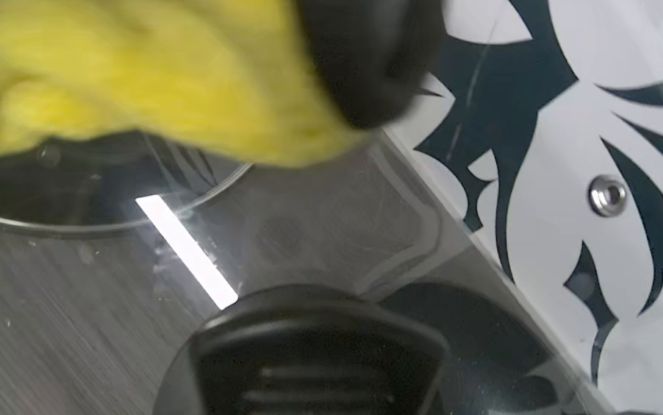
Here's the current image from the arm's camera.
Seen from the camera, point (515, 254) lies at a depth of 57.1 cm.
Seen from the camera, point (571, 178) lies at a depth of 49.5 cm.
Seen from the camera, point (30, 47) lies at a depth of 6.8 cm.
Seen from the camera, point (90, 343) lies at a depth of 33.3 cm.
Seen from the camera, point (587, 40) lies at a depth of 43.7 cm.
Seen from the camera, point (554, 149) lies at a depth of 49.3 cm.
